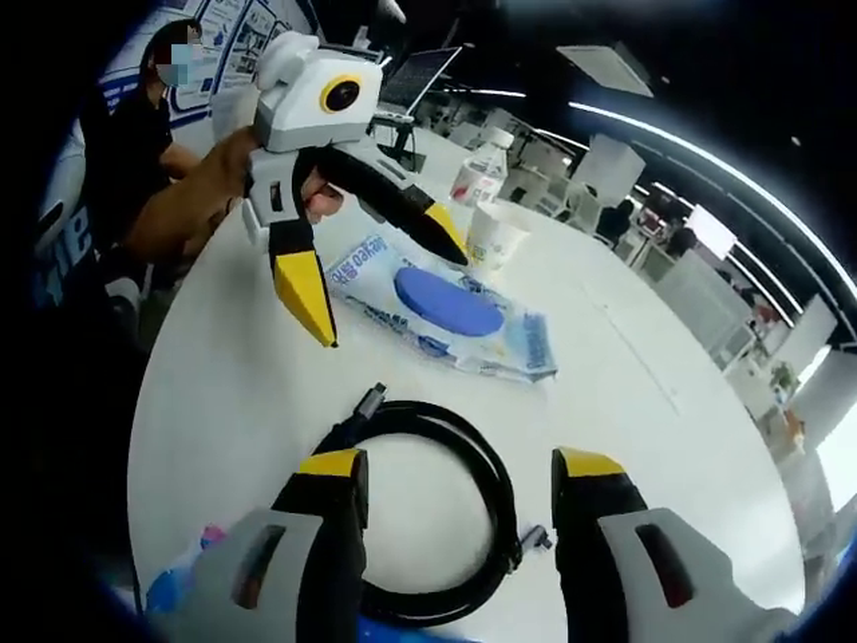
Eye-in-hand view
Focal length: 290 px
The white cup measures 5.5 cm across.
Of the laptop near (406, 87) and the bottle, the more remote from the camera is the laptop.
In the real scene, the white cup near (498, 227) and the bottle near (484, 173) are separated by 9.4 cm, point to point.
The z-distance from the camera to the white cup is 28.7 cm.
